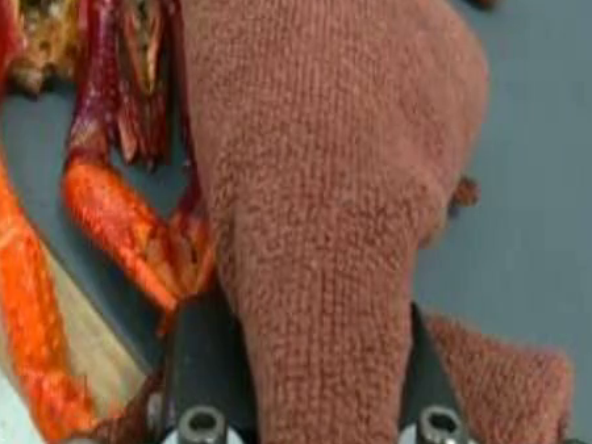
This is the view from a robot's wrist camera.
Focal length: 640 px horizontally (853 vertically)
What's the distance to the point at (372, 309) from the camera position, in mm?
Answer:
Estimated at 101 mm.
Which is at less depth: the point at (247, 158) or the point at (167, 61)?
Answer:
The point at (247, 158) is closest.
What is the distance between the point at (247, 158) and the point at (372, 309), measured point to point, in mm?
Answer:
approx 30 mm
please estimate depth for the point at (350, 57)
Give it in mm.
Answer:
Around 126 mm.
Can you tell how far the point at (44, 191) is from the camera, in mm?
Answer:
Depth: 147 mm.
Work out how far the point at (44, 191) is from the point at (58, 164). Give it in mm.
Answer:
About 7 mm.
What's the length of the vector from the point at (350, 57) to the point at (167, 61), in mm?
Answer:
Just about 49 mm.
camera to the point at (58, 164) distance pls
Give it in mm.
Answer:
Approximately 152 mm.
